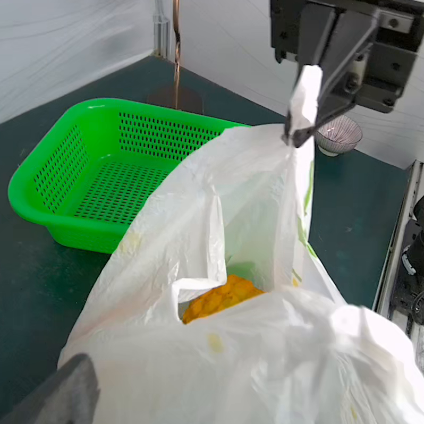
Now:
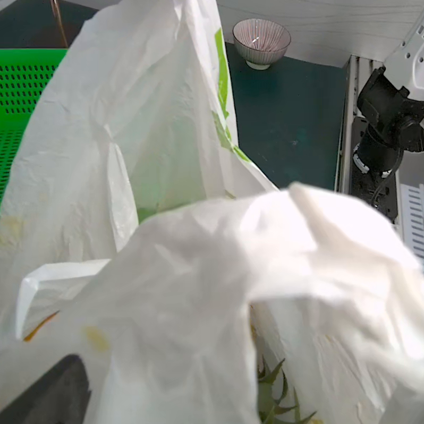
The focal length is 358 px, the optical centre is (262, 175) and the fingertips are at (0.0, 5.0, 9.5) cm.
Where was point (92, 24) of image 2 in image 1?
[229, 134]
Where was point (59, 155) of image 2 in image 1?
[179, 197]
